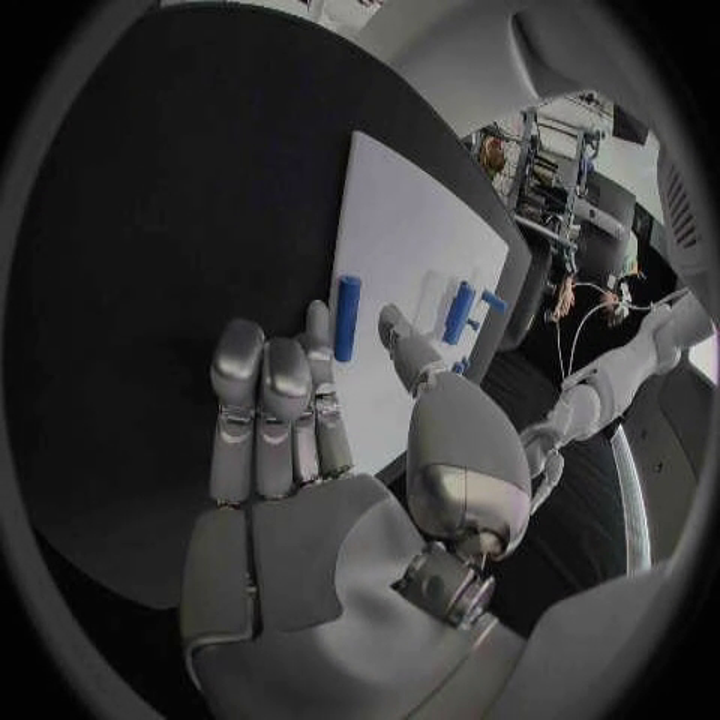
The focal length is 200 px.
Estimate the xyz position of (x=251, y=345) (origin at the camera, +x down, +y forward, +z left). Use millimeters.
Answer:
(-4, 68, 38)

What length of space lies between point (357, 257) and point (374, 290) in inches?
1.13

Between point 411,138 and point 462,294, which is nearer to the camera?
point 411,138

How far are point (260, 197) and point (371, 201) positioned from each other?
68mm

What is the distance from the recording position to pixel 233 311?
0.103m

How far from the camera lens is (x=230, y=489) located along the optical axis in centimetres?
6.7

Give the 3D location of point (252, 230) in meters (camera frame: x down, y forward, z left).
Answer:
(-0.054, 0.089, 0.054)

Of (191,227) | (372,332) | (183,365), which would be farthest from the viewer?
(372,332)

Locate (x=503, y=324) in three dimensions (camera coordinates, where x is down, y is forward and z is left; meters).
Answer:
(-0.092, 0.561, -0.497)

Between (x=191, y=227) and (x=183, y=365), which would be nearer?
(x=191, y=227)

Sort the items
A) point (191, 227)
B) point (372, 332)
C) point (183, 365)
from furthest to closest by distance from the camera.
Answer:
point (372, 332) > point (183, 365) > point (191, 227)

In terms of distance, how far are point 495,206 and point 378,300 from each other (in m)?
0.233

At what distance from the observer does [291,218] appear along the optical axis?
0.322 feet

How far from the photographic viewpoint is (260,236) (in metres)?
0.093

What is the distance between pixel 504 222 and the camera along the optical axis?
251mm

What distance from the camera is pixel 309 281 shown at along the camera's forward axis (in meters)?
0.124

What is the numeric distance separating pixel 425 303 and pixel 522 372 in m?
2.742

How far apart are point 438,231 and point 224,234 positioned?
0.170 meters

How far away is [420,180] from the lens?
0.126 metres

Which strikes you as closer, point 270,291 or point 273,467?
point 273,467

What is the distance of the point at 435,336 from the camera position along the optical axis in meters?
0.247

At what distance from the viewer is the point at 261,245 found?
3.78 inches

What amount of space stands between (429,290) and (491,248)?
160 millimetres
